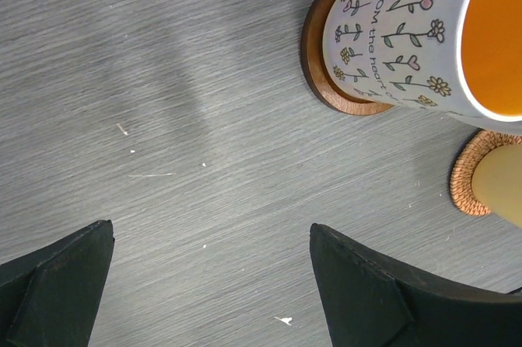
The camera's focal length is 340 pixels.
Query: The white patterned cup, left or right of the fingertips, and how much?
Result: 0.094 meters to the right
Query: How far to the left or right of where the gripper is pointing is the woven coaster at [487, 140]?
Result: 0.255 meters to the right
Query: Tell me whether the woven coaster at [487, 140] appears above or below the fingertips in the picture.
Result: above
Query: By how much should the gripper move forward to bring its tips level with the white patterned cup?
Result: 0.086 meters
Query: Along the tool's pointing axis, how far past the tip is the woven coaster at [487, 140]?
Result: 0.151 meters
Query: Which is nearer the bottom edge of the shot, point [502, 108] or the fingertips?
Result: the fingertips
